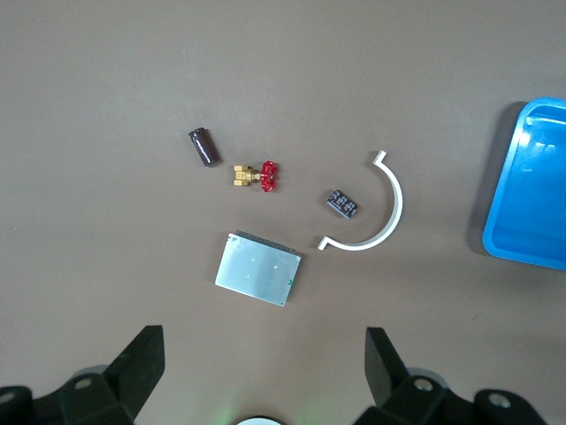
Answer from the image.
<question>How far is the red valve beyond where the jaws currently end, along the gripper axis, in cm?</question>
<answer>41.0</answer>
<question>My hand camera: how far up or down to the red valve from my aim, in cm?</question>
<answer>up 9.2</answer>
